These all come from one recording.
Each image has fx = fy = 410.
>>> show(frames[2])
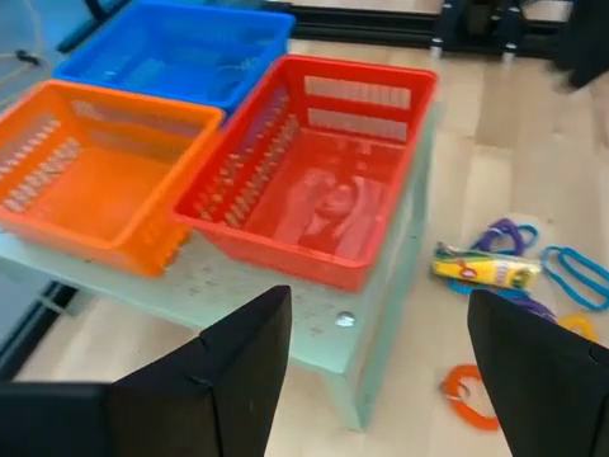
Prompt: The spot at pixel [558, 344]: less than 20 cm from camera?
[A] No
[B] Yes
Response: [B] Yes

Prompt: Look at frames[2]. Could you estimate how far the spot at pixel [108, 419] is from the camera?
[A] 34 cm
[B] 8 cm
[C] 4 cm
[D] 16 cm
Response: [C] 4 cm

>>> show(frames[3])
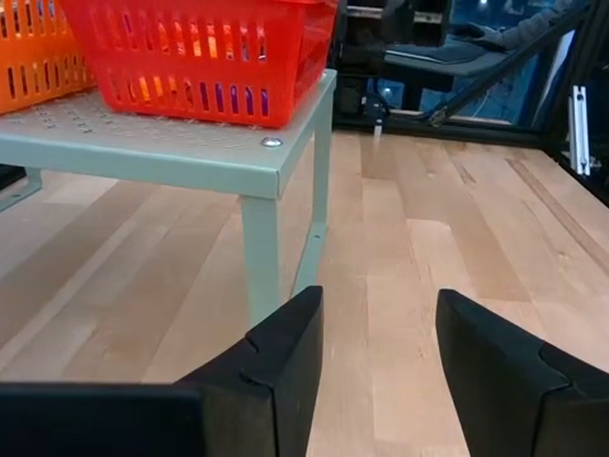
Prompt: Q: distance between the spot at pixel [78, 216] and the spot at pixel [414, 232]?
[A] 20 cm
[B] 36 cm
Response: [B] 36 cm

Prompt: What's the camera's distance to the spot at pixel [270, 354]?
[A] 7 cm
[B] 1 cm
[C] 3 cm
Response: [A] 7 cm

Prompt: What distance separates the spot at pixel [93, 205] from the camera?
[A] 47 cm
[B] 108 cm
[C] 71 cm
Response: [A] 47 cm

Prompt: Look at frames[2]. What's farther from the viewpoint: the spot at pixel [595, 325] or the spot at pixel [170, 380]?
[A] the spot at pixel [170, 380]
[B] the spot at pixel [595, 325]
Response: [B] the spot at pixel [595, 325]

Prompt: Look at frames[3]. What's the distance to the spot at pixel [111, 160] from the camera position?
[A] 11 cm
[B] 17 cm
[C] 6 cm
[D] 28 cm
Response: [B] 17 cm

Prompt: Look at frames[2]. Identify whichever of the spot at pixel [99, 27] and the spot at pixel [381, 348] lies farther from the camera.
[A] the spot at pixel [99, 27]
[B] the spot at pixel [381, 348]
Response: [A] the spot at pixel [99, 27]

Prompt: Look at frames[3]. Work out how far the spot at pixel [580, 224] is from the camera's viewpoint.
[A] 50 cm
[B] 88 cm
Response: [A] 50 cm

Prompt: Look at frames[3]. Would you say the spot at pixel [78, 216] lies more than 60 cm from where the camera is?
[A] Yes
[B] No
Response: [B] No

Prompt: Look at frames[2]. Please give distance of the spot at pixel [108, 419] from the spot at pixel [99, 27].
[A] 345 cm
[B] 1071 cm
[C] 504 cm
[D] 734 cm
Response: [A] 345 cm

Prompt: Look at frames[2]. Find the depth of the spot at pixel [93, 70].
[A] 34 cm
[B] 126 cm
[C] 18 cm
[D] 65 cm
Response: [A] 34 cm

